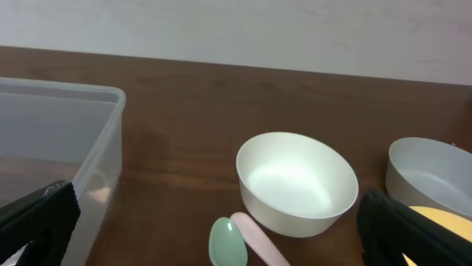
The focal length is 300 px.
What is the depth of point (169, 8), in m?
0.547
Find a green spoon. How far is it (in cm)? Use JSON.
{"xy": [228, 251], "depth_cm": 25.7}
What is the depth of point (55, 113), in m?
0.313
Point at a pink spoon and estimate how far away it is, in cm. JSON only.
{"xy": [256, 239], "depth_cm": 27.0}
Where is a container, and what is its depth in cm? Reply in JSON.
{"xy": [23, 133], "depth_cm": 32.5}
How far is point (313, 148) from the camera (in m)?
0.336
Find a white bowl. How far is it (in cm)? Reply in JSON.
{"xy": [299, 184], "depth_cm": 33.9}
